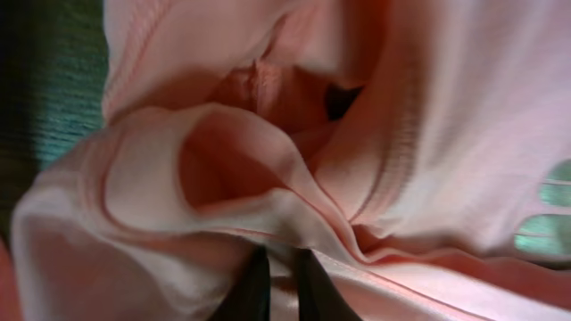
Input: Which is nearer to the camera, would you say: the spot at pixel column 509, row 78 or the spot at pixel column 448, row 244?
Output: The spot at pixel column 509, row 78.
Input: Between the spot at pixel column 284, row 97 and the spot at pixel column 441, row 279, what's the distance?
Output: 9.3 cm.
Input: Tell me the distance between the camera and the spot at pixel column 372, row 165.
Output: 8.8 cm.
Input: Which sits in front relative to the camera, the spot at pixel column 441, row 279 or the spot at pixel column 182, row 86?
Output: The spot at pixel column 182, row 86.
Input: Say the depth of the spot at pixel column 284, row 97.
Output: 8.6 cm.
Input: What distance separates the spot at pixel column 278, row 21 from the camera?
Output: 7.7 cm.
